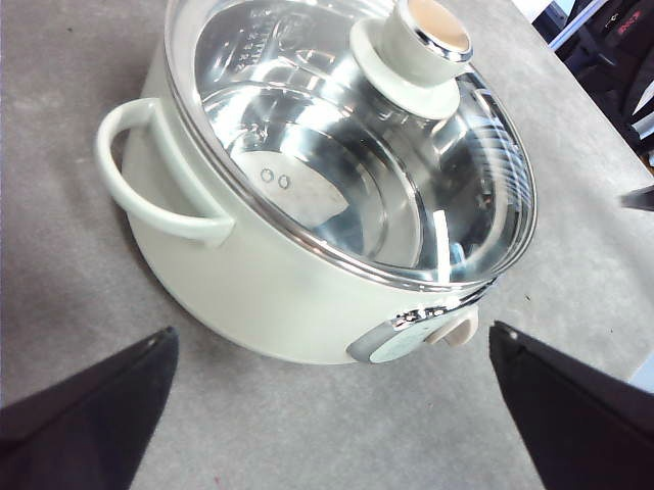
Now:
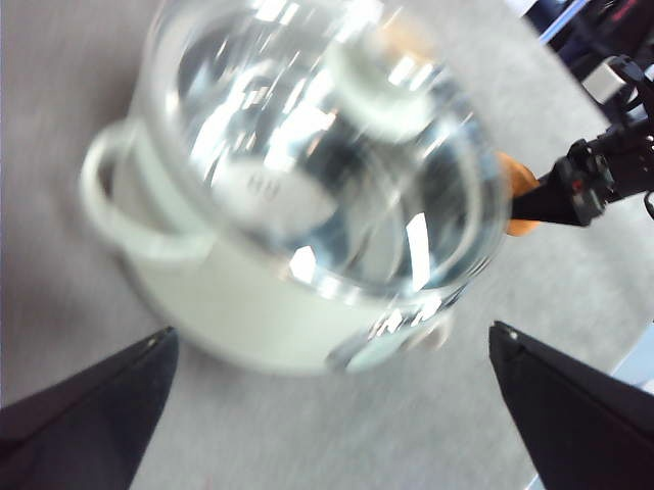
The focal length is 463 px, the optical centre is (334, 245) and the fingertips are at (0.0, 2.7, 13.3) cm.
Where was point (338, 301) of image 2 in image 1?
[366, 286]
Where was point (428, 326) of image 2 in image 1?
[459, 317]
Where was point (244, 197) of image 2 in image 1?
[260, 183]
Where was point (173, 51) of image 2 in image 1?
[193, 26]
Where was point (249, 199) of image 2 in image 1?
[264, 186]
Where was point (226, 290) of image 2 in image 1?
[246, 274]
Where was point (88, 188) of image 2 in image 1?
[103, 154]
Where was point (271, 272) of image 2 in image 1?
[296, 254]
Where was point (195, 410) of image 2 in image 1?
[206, 400]
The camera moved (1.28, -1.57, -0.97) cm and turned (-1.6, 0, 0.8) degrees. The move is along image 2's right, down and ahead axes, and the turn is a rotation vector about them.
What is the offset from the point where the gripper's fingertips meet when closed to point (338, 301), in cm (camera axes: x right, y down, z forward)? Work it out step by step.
In image 1: (366, 286)
Lens distortion: small
With the camera's turn undone = (366, 286) rotated by (1.6, 0, -0.8) degrees = (366, 273)
Shift in x = 366 - 338 = 28 px
Pixels from centre = 366 - 334 = 32 px
Depth = (focal length * move right - pixels from centre * move ahead) / shift = (463 * 1.28 - 32 * (-0.97)) / 28 = (592.64 - (-31.04)) / 28 = 623.68 / 28 = 22.3 cm
Right of the camera = (x - centre x) * depth / focal length = (338 - 334) * 22.3 / 463 = 0.2 cm
Down from the camera = (y - centre y) * depth / focal length = (301 - 245) * 22.3 / 463 = 2.7 cm
Offset = (right, down, depth) - fingertips = (0.2, 2.7, 22.3) - (0.0, 2.7, 13.3) = (0.2, 0.0, 9.0) cm
Between the fingers? no
